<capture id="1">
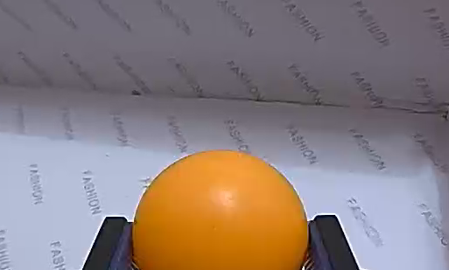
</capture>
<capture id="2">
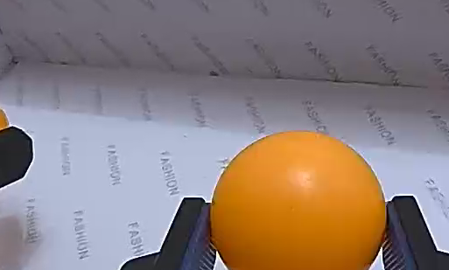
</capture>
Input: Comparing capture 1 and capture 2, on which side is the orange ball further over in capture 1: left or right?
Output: left
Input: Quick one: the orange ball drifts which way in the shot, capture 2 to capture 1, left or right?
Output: left
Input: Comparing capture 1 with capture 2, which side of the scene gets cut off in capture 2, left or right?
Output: right
